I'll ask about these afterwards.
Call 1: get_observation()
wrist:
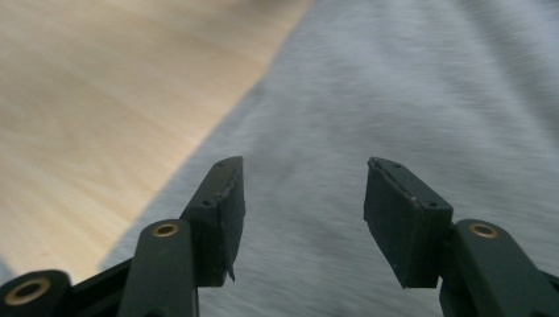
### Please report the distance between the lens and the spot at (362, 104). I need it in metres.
0.184 m

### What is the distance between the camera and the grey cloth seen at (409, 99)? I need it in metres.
0.182 m

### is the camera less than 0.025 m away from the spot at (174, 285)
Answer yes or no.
No

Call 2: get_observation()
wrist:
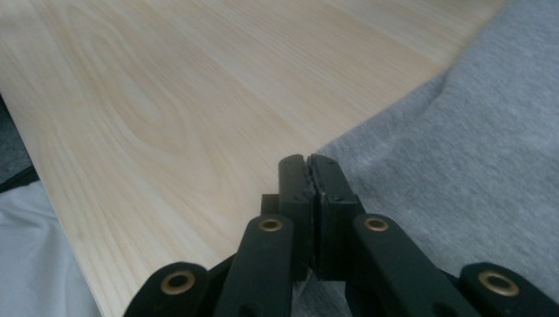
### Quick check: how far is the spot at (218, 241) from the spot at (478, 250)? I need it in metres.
0.099 m

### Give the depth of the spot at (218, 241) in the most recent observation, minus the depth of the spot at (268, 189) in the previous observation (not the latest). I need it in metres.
-0.041 m

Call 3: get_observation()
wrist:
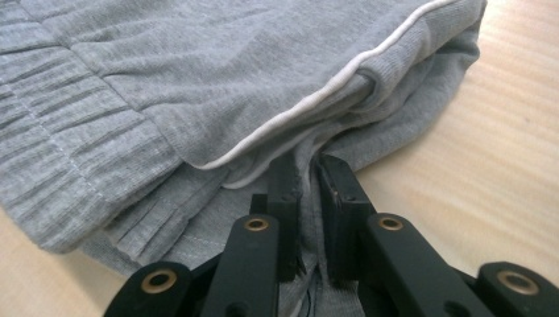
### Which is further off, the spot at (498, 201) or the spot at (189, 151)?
The spot at (498, 201)

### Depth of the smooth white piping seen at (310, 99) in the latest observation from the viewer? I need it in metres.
0.088 m

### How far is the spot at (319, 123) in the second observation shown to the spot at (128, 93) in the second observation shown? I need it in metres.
0.113 m

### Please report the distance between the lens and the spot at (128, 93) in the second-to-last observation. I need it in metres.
0.167 m

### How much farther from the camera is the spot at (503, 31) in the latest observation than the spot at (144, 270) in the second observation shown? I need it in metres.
0.046 m

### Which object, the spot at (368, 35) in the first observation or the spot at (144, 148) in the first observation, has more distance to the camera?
The spot at (368, 35) in the first observation

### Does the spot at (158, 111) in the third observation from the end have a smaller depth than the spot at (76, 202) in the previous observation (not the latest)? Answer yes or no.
No

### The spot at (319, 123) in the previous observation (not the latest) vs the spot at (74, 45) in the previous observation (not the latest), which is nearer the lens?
The spot at (319, 123) in the previous observation (not the latest)

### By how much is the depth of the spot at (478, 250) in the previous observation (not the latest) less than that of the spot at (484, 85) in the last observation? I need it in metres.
0.041 m

